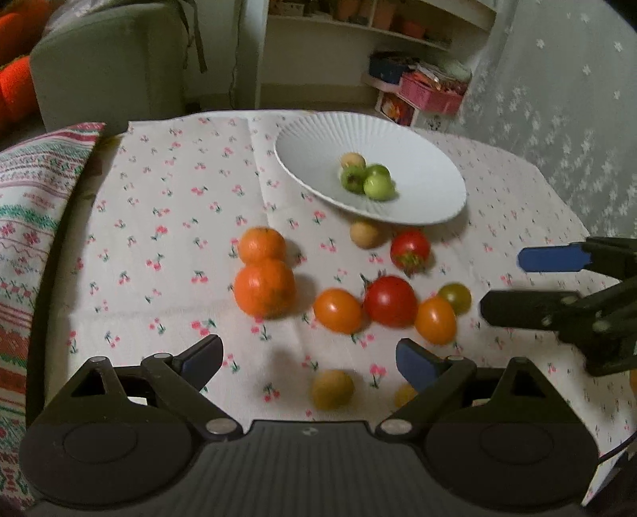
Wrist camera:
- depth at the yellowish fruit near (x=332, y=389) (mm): 170
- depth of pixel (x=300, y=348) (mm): 202
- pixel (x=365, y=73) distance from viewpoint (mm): 1220
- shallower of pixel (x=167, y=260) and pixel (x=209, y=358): pixel (x=209, y=358)
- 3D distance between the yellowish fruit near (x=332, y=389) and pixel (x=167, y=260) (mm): 166
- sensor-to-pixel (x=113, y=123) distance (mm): 320
